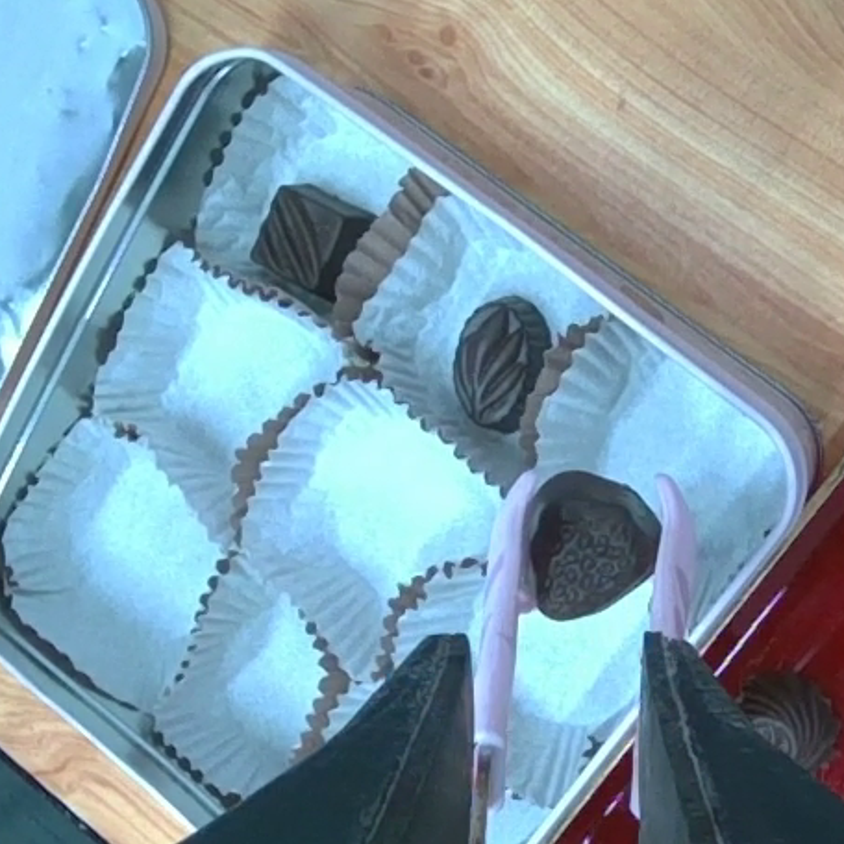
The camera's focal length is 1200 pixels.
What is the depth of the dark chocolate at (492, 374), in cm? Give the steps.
Physical size: about 3.4 cm
Endpoints: (474, 422), (521, 299)
Apparent size = sqrt((521 - 474)^2 + (422 - 299)^2) = 132 px
Depth = focal length * physical size / apparent size = 1200 * 3.4 / 132 = 30.9 cm
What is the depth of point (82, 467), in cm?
35.9
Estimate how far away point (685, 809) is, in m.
0.090
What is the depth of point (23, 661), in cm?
34.0
